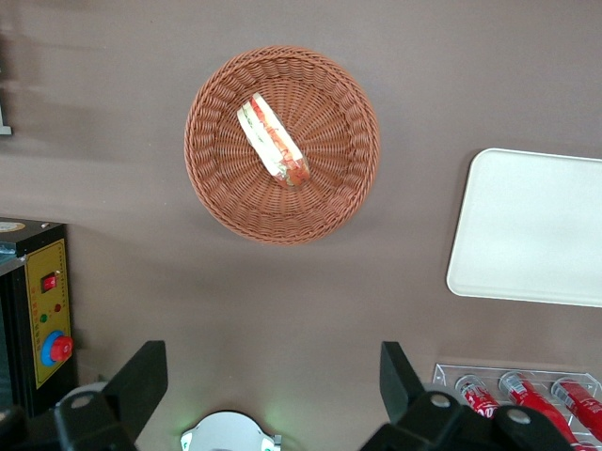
If a robot planned a grasp for the basket at pixel column 217, row 188 assuming it was the size of the sandwich, would it overestimate or underestimate the object's width?
=> underestimate
Would taping a card over the left half of the image leave the tray at pixel column 532, row 226 mostly uncovered?
=> yes
If you rescaled a life-size picture of the basket at pixel column 217, row 188 to the real size of the sandwich, would it get bigger?
=> no
Is it false that the tray at pixel column 532, row 226 sits left of the photo's centre?
=> yes
